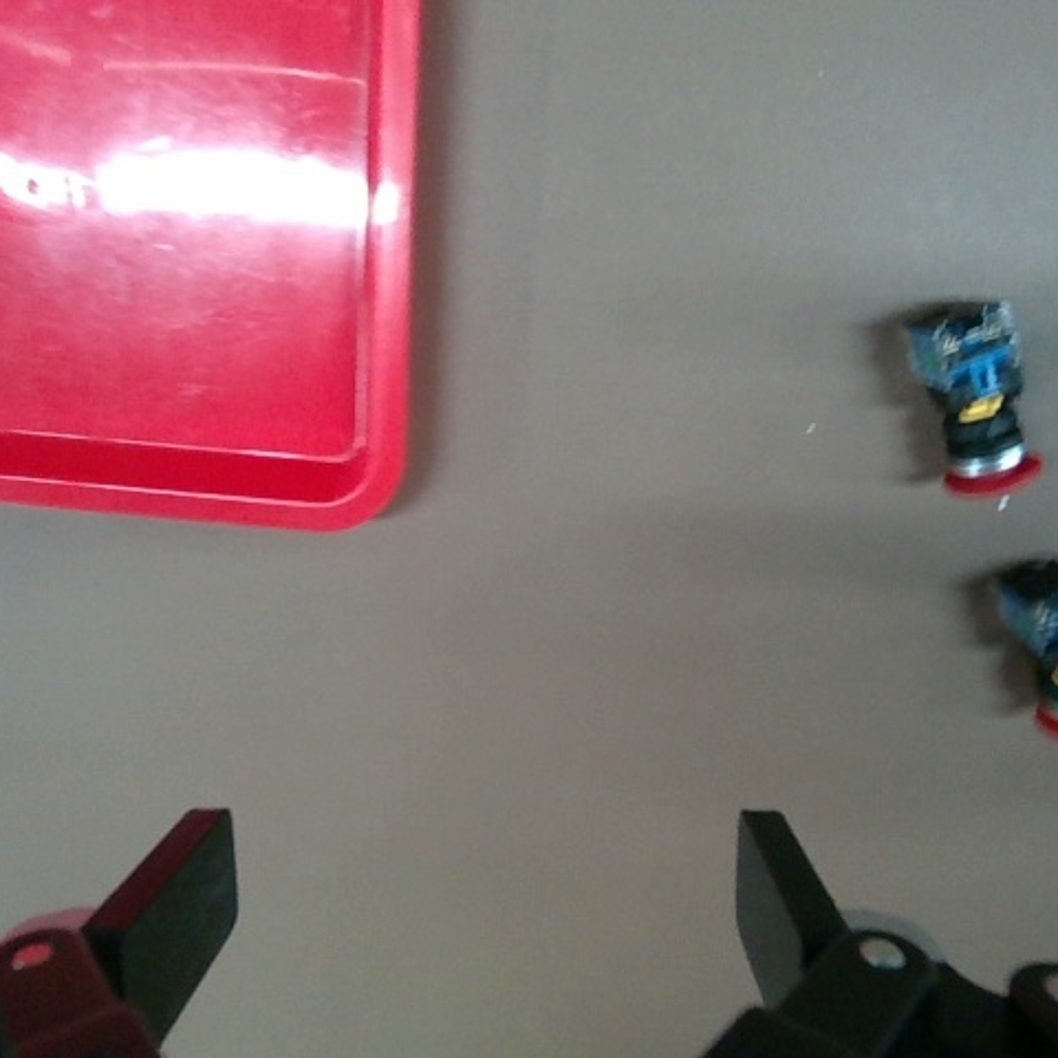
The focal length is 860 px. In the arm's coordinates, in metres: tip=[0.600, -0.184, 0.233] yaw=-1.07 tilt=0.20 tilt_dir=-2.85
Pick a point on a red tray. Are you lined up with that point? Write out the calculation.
Red tray: at (120, 219)
Where the gripper would land: (539, 526)
Offset right in the picture ≈ -0.174 m
Offset up in the picture ≈ 0.138 m
Picture right, in the arm's axes = (cos(yaw), sin(yaw)) = (cos(-1.07), sin(-1.07)) = (0.480, -0.877)
Picture up, in the arm's axes = (-sin(yaw), cos(yaw)) = (0.877, 0.480)
Move = offset right × picture right + offset up × picture up = -0.174 × (0.480, -0.877) + 0.138 × (0.877, 0.480) = (0.038, 0.219) m
New position = tip + move = (0.600, -0.184) + (0.038, 0.219) = (0.638, 0.035) m
Distance to move = √(0.038² + 0.219²) = 0.222 m
Lined up (within 0.02 m)? 0.222 ≥ 0.02, so no
